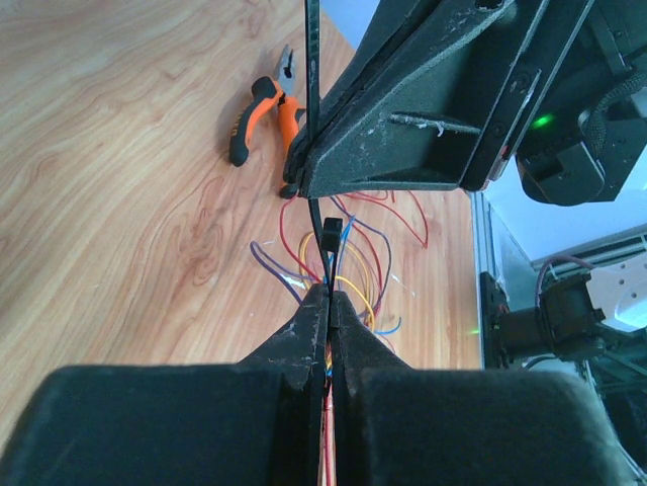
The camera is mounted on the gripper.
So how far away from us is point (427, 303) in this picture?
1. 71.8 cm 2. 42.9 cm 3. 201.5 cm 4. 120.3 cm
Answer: 2
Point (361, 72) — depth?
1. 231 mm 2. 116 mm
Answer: 2
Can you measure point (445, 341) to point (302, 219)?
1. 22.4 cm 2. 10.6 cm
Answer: 1
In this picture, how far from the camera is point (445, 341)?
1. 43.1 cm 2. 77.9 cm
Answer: 1
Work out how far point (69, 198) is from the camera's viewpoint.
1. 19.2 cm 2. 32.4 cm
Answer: 1
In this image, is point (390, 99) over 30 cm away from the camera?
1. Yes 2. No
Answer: 2
